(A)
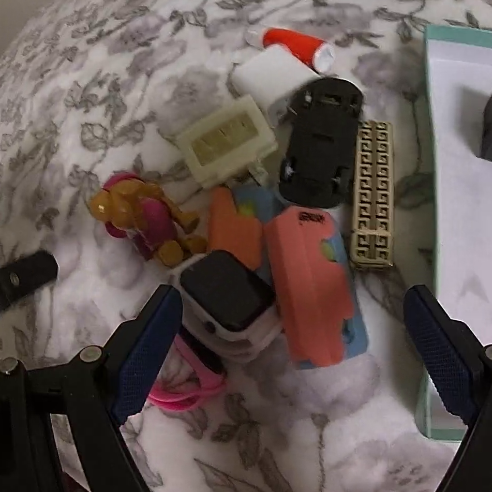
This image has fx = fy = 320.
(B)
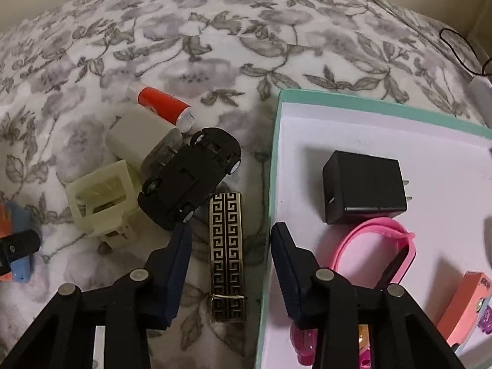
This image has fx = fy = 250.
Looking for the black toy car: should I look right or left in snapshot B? Left.
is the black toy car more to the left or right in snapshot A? Right.
